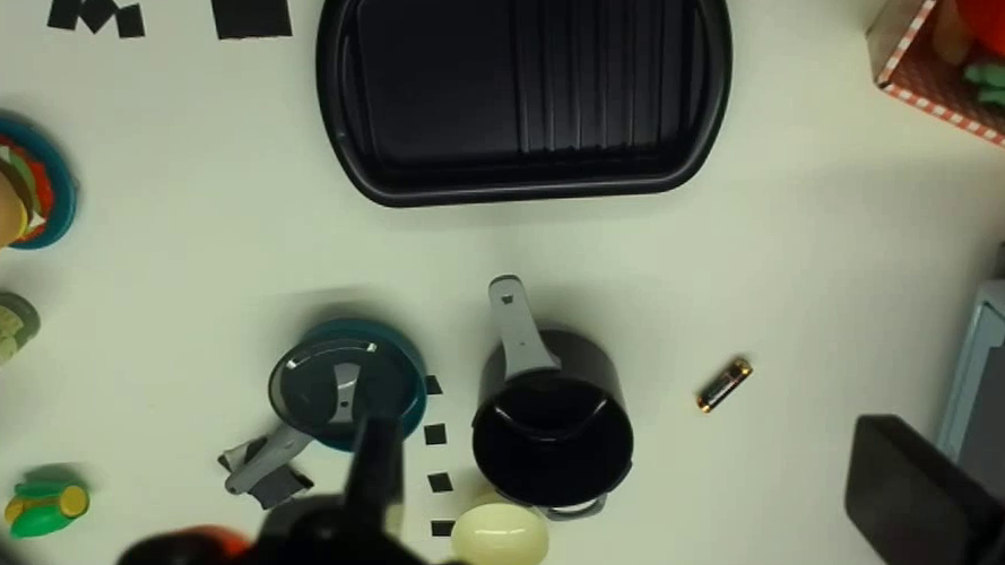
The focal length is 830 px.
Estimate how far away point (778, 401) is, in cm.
65.6
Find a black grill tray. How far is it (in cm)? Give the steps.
Location: (525, 74)
Endpoints: (318, 94), (732, 59)
Size in pixels = √((732 − 318)² + (94 − 59)²) = 415 px
Real size ≈ 26.0 cm
Depth = focal length × real size ÷ size in pixels = 830 × 26.0 ÷ 415 = 52.0 cm
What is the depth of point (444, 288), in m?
0.624
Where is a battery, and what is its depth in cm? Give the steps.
Location: (725, 385)
Endpoints: (698, 408), (747, 361)
Size in pixels = √((747 − 698)² + (408 − 361)²) = 68 px
Real size ≈ 5.2 cm
Depth = focal length × real size ÷ size in pixels = 830 × 5.2 ÷ 68 = 63.5 cm
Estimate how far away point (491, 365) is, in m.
0.633
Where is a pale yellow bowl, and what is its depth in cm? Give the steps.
Location: (500, 538)
Endpoints: (451, 540), (549, 540)
Size in pixels = 549 − 451 = 98 px
Real size ≈ 8.4 cm
Depth = focal length × real size ÷ size in pixels = 830 × 8.4 ÷ 98 = 71.1 cm
